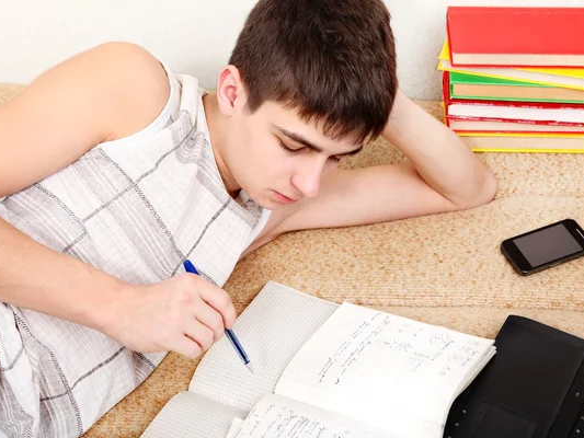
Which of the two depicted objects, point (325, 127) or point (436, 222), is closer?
point (325, 127)

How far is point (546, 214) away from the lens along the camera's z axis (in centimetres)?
141

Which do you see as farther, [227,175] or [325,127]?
[227,175]

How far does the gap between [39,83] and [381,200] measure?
2.13 ft

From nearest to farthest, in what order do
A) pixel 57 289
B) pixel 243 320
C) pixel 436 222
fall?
pixel 57 289
pixel 243 320
pixel 436 222

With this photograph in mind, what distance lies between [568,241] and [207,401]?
27.2 inches

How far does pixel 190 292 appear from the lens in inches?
40.1

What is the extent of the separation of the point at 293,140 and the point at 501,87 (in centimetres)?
56

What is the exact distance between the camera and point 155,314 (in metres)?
1.03

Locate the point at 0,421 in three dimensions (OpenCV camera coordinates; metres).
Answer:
(-0.41, 0.29, 1.08)

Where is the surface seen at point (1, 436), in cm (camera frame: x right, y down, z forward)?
(-41, 31, 108)

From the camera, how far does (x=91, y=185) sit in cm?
116

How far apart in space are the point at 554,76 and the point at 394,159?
36 cm

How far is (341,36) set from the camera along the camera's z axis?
107 centimetres

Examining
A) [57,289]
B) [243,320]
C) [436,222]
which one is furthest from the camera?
[436,222]

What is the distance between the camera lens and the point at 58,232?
3.71 feet

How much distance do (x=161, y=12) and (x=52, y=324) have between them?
79 cm

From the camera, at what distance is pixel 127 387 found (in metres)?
1.15

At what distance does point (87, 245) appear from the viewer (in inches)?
45.1

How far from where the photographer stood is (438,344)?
1117 mm

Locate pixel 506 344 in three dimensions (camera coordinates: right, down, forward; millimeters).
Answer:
(318, 186, 1127)

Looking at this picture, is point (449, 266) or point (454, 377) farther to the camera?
point (449, 266)

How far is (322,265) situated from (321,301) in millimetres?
115
